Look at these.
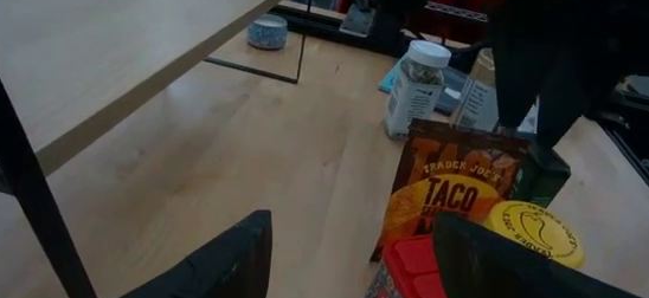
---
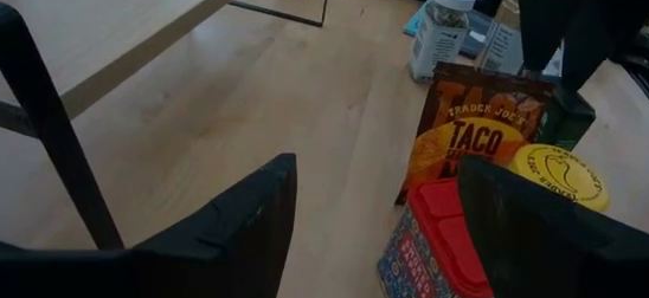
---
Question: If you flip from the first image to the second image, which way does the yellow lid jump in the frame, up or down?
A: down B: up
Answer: B

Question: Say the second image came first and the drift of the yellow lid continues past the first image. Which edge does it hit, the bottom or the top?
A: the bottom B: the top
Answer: A

